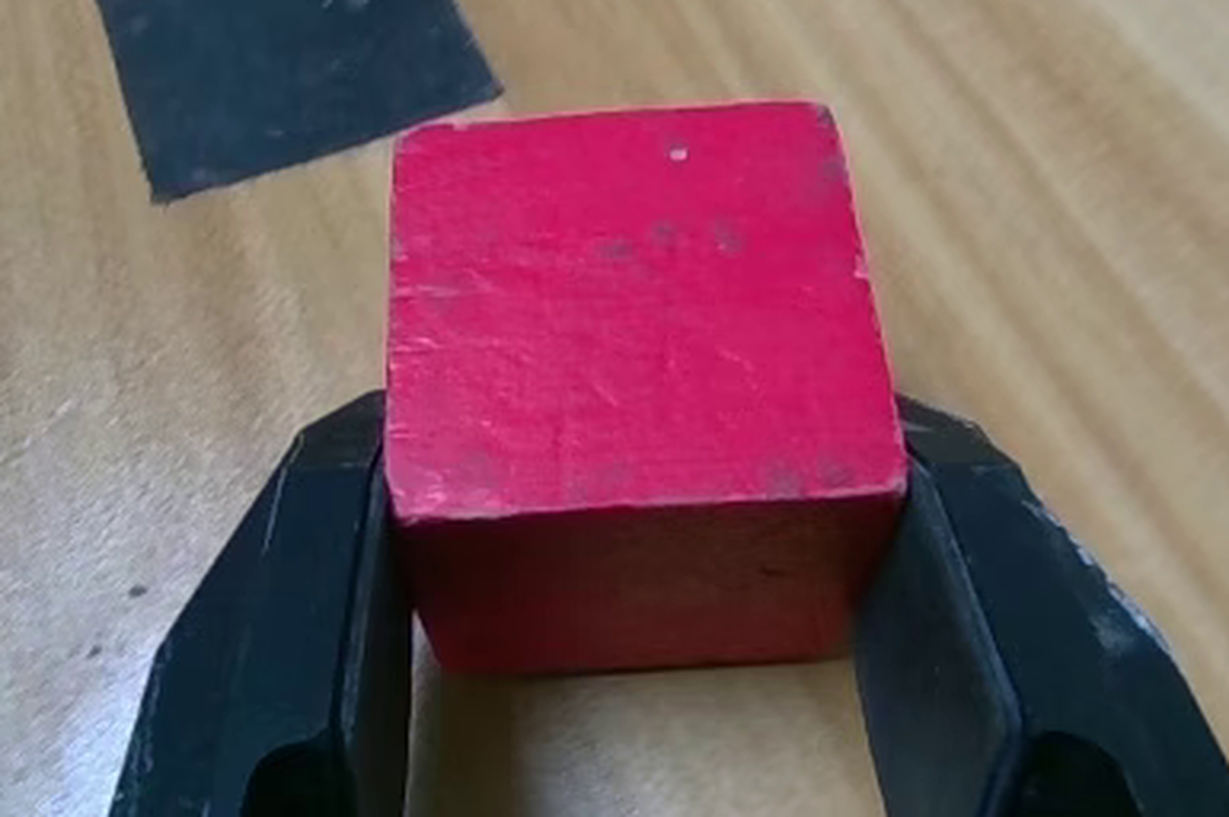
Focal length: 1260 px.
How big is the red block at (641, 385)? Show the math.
Physical span ≈ 5.2 cm
Edge pixels: (626, 114), (657, 665)
Span in the image = sqrt((657 - 626)^2 + (665 - 114)^2) = 552 px
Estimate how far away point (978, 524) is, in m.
0.093
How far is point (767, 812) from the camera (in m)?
0.118
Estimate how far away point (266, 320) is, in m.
0.154
